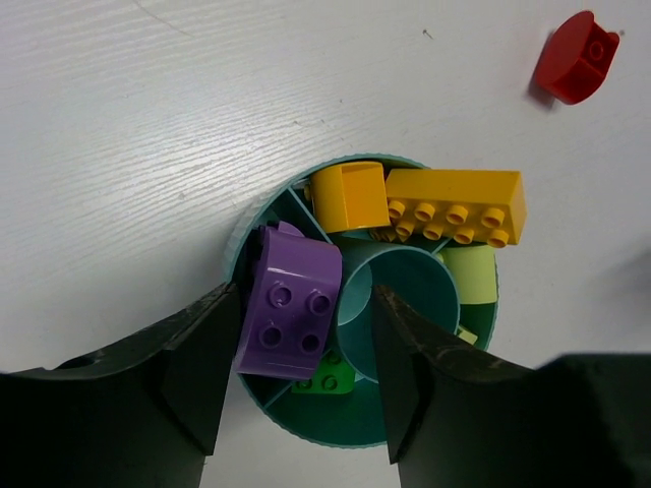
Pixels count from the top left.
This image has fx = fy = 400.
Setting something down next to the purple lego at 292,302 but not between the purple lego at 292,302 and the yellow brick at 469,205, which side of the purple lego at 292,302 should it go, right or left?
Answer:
Left.
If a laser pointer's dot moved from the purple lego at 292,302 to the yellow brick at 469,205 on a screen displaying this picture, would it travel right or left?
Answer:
Right.
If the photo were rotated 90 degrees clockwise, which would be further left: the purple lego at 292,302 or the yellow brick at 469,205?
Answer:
The purple lego.
